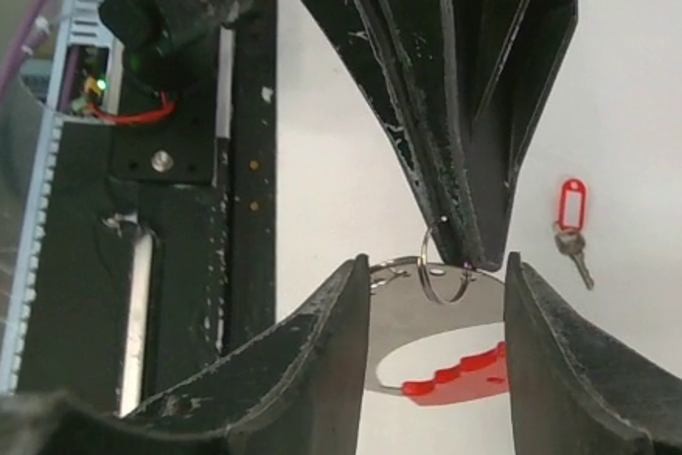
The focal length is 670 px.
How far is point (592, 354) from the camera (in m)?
0.092
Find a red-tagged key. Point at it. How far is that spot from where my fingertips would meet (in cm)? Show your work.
Where the fingertips would meet: pixel (435, 271), depth: about 14.9 cm
Red-tagged key: pixel (570, 218), depth: about 57.0 cm
Forward = object depth - fingertip depth = 57.0 - 14.9 = 42.1 cm
Right of the fingertips: about 11.1 cm
Down from the fingertips: about 0.2 cm
Total distance = sqrt(forward^2 + right^2 + down^2) = sqrt(42.1^2 + 11.1^2 + 0.2^2) = 43.5 cm
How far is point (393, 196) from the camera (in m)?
0.537
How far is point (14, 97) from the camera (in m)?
0.477
